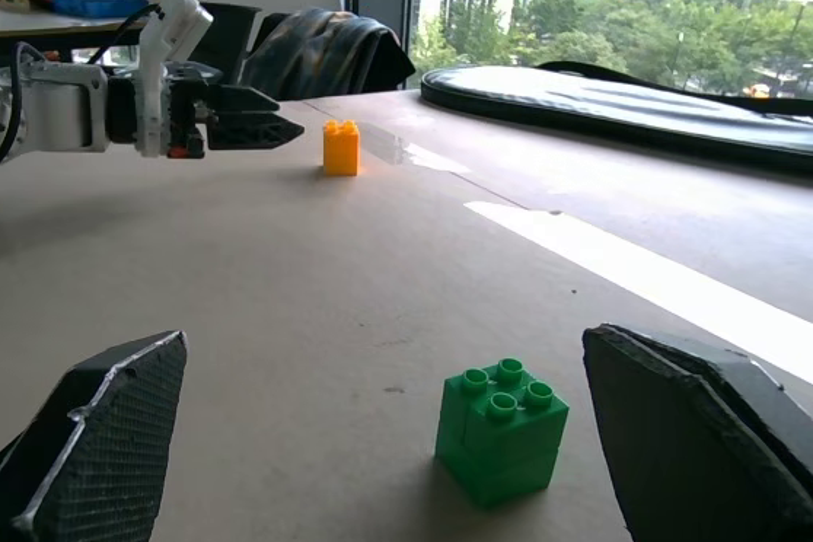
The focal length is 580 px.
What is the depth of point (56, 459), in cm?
6.1
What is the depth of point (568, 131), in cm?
65.8
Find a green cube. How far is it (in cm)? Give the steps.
Location: (503, 420)
Endpoints: (490, 506), (511, 359)
Apparent size = sqrt((511 - 490)^2 + (506 - 359)^2) = 148 px
True size: about 5.2 cm
Distance from the camera = focal length * true size / apparent size = 580 * 5.2 / 148 = 20.4 cm
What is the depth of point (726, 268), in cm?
36.3
